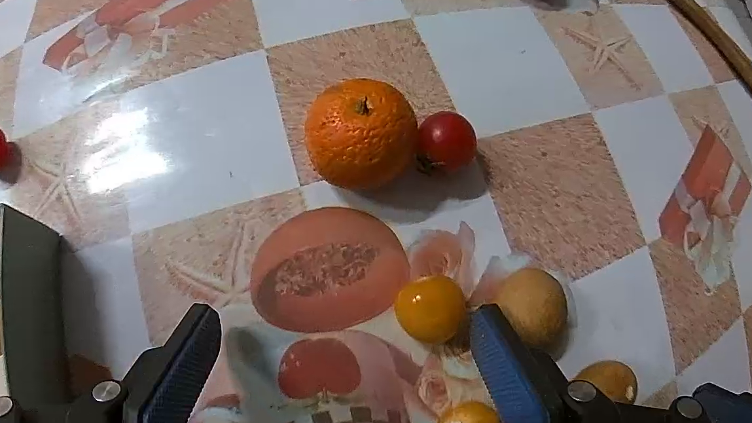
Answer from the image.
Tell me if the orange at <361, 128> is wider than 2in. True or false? False
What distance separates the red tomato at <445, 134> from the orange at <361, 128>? ~1.2in
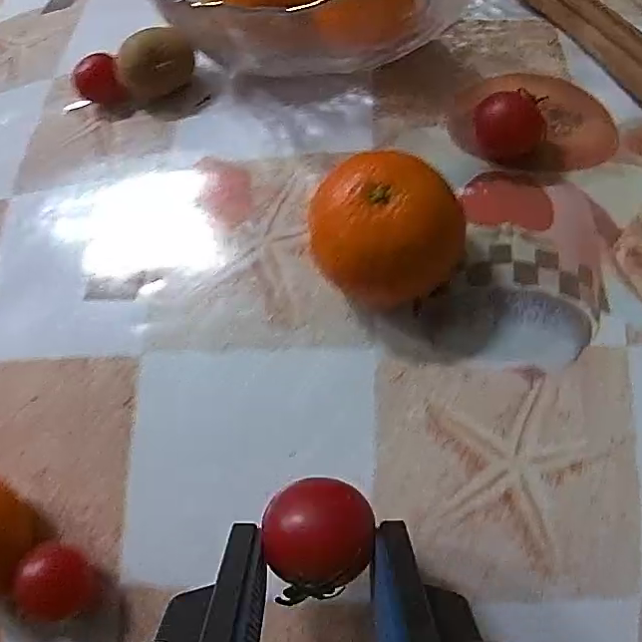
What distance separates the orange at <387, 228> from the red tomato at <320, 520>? ~2.6in
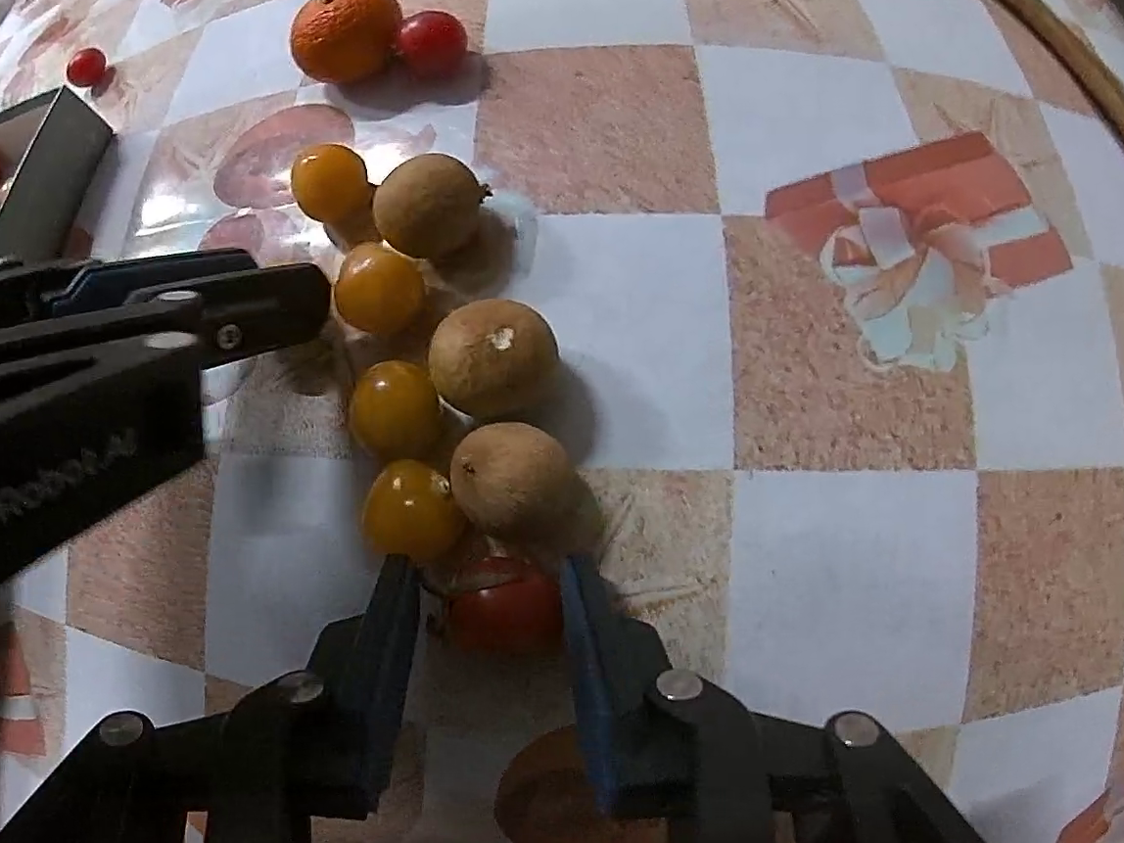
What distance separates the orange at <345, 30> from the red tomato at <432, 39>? ~1.0in
